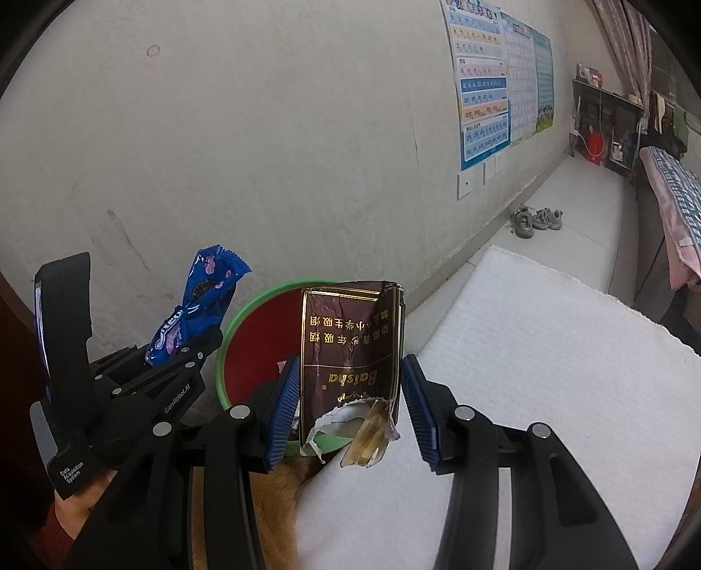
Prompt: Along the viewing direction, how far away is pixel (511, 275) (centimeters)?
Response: Roughly 34.5 centimeters

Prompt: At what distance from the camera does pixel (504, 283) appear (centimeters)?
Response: Roughly 34.0 centimeters

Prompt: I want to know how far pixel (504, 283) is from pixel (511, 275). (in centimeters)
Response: Roughly 2.2 centimeters

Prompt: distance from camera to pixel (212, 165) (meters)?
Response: Roughly 0.320 meters

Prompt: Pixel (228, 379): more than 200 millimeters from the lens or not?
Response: Yes

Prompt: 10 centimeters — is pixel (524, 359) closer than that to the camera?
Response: No

